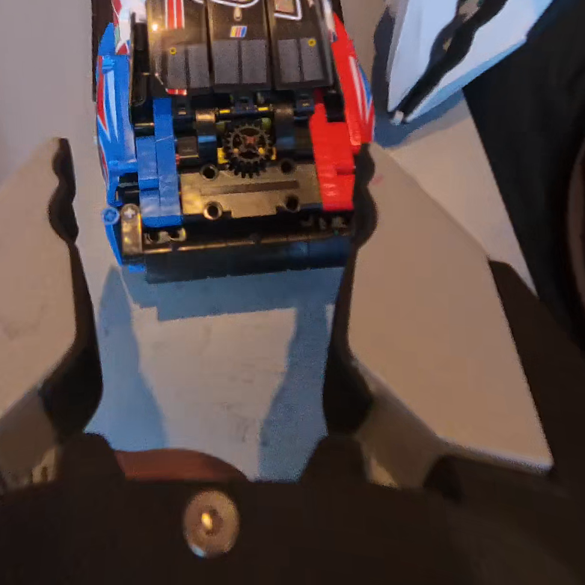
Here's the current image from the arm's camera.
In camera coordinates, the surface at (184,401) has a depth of 230 millimeters.
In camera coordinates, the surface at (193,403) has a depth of 231 millimeters.
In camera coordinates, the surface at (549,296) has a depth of 395 millimeters.
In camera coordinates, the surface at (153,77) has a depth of 174 millimeters.
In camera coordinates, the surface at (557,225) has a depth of 395 millimeters.
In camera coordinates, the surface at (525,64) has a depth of 383 millimeters.
